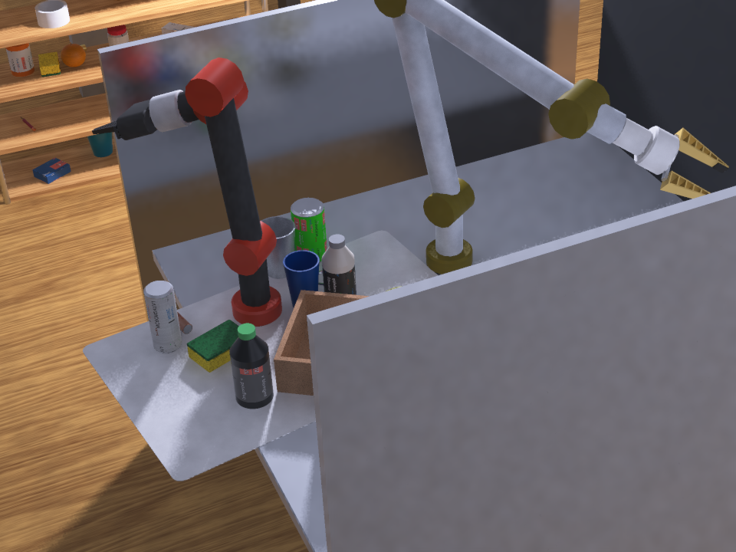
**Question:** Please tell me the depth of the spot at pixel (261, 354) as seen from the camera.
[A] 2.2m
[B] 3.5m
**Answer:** A

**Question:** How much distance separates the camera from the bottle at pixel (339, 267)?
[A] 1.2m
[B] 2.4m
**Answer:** B

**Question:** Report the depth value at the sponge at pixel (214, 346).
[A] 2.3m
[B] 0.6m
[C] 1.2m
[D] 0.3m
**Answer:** A

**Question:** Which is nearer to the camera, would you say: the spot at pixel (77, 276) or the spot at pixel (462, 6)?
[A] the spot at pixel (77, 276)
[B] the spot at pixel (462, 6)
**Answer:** B

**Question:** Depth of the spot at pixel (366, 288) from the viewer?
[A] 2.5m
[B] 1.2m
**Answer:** A

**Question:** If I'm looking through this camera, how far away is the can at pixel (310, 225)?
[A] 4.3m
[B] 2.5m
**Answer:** B

